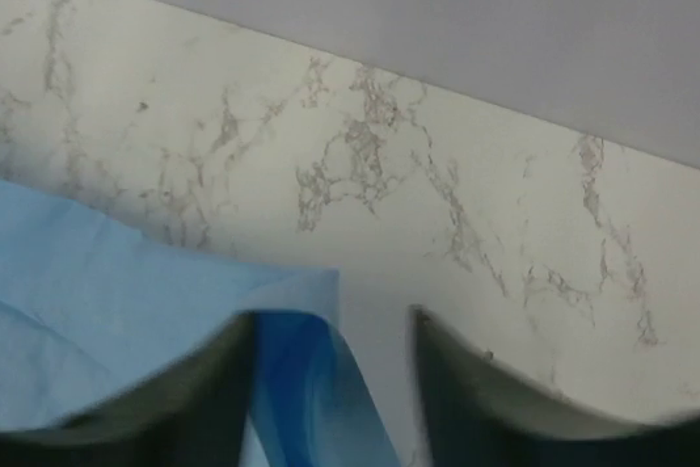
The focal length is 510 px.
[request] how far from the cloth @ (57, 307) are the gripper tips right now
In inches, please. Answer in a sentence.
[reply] The gap from the gripper tips to the cloth @ (57, 307) is around 10.3 inches.
